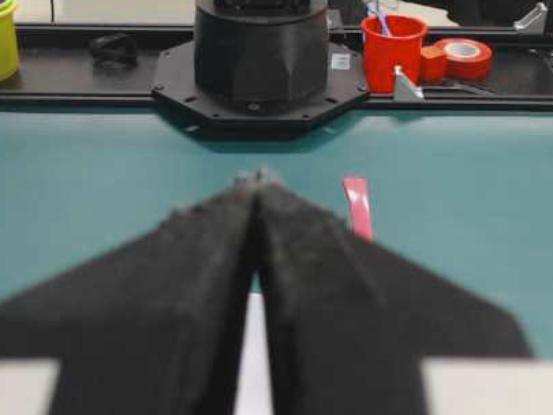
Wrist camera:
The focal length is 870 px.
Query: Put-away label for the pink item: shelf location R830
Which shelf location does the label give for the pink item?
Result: The label gives shelf location R830.
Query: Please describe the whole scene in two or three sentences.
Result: A blurry dark gripper reaches over a green work surface, with a thin pink item lying on it and something white partly hidden behind the gripper. Along the far edge is a black rail with a dark machine base mounted at it. A yellow container sits at the left, and a red container and a roll of red tape are at the right.
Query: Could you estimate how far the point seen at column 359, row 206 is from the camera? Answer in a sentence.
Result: The point seen at column 359, row 206 has a depth from the camera of 56.2cm.
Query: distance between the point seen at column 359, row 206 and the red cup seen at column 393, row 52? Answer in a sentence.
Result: The distance from the point seen at column 359, row 206 to the red cup seen at column 393, row 52 is 26.1cm.
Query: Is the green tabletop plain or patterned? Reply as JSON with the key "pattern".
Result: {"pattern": "plain"}
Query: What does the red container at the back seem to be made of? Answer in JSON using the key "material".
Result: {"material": "plastic"}
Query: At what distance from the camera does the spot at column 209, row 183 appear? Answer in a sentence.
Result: Seen from the camera, the spot at column 209, row 183 lies at a depth of 64.0cm.
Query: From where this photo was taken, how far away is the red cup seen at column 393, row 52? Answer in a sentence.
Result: The red cup seen at column 393, row 52 sits 77.8cm from the camera.
